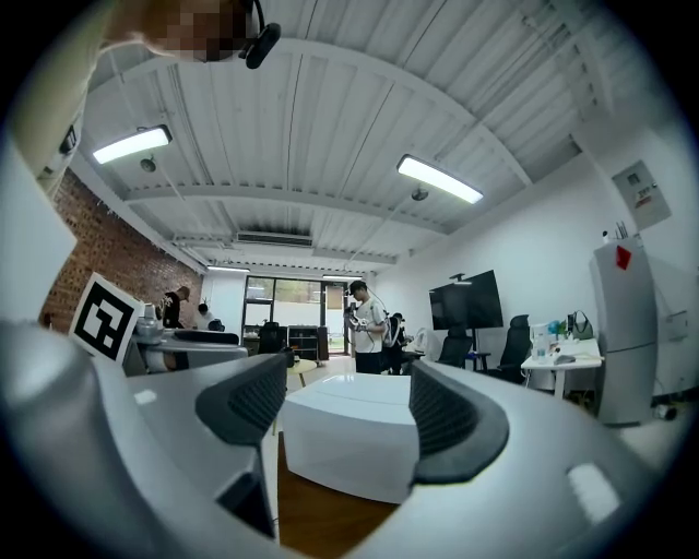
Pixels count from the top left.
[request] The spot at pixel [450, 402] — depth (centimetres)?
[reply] 5.1 cm
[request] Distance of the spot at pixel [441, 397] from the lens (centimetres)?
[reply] 5.6 cm
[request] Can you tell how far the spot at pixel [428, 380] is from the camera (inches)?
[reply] 2.7 in
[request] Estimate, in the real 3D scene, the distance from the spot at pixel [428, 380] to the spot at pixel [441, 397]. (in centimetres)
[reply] 1.3 cm
